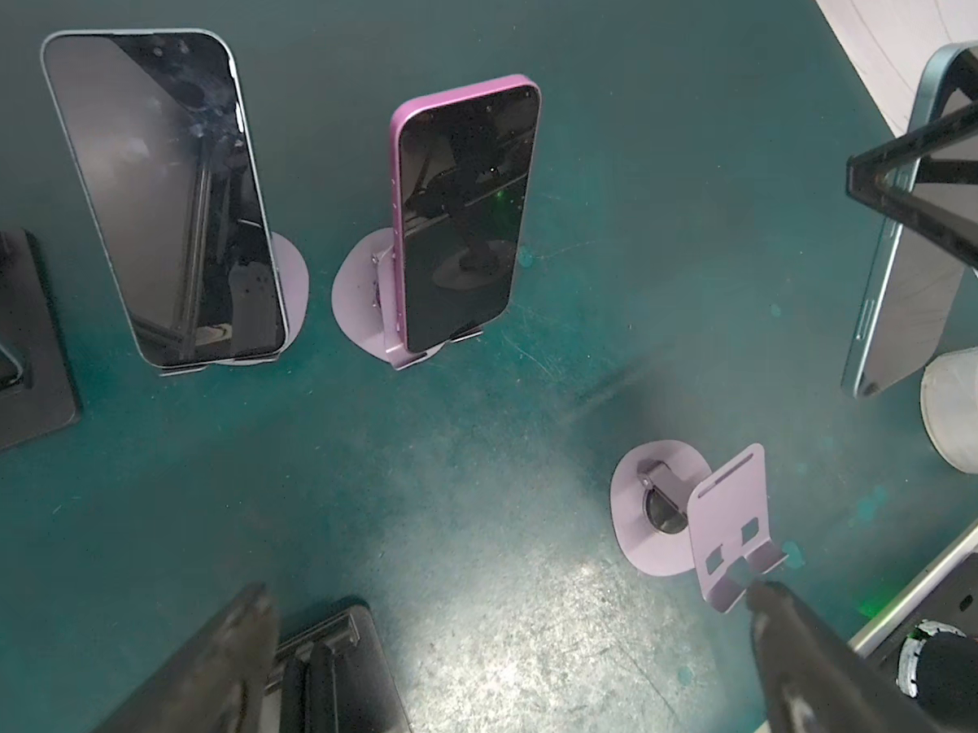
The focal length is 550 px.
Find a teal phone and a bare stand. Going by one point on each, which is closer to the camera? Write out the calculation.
Teal phone: pixel (163, 194), depth ≈ 24.6 cm
Bare stand: pixel (728, 515), depth ≈ 30.8 cm
Comparison: 24.6 < 30.8
Answer: teal phone
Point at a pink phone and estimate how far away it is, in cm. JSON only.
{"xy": [465, 211], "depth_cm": 26.1}
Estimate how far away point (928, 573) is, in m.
0.42
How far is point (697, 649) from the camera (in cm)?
36.7
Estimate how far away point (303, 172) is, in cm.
36.8
